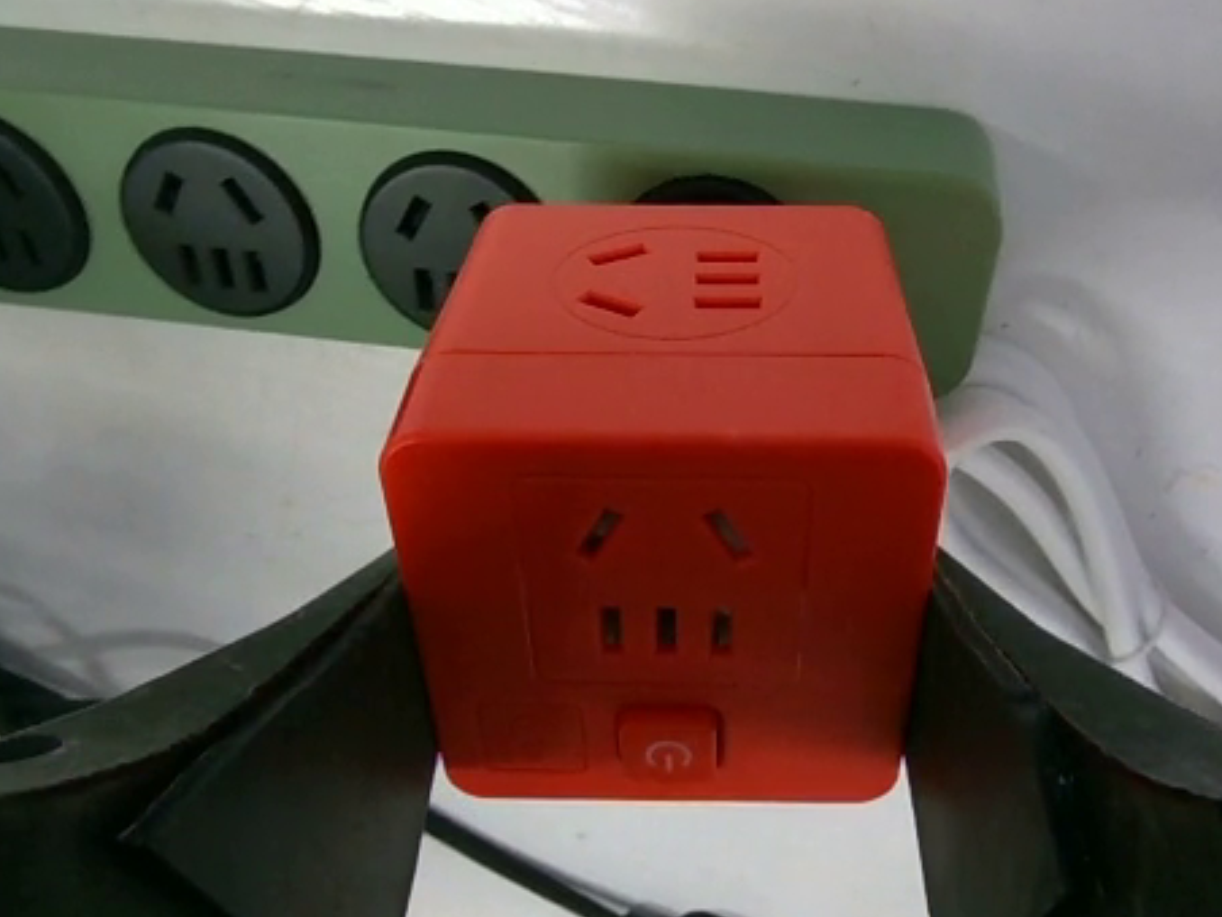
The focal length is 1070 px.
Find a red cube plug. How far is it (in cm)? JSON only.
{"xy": [663, 499], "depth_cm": 10.9}
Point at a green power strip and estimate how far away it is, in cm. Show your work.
Location: (147, 131)
Endpoints: (392, 343), (418, 63)
Size in the image = √((418 - 392)² + (343 - 63)²) = 281 px
Actual size ≈ 5.1 cm
Depth = focal length · actual size / size in the image = 1070 · 5.1 / 281 = 19.4 cm
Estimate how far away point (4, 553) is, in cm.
29.5
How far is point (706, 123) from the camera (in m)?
0.181
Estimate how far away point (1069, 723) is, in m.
0.081
